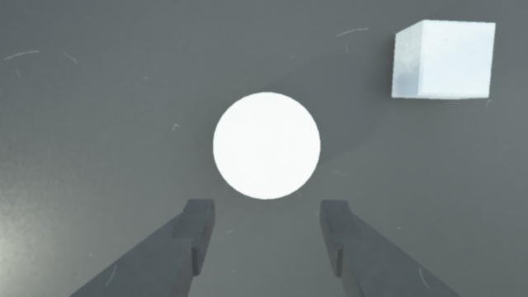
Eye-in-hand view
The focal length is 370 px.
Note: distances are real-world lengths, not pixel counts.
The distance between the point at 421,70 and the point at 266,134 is 0.070 m.
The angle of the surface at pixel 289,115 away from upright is 90 deg.
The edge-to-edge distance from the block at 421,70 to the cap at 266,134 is 0.044 m.
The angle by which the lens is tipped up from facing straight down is 7 deg.
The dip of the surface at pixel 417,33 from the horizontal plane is 90 deg.
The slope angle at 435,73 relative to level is 0 deg.
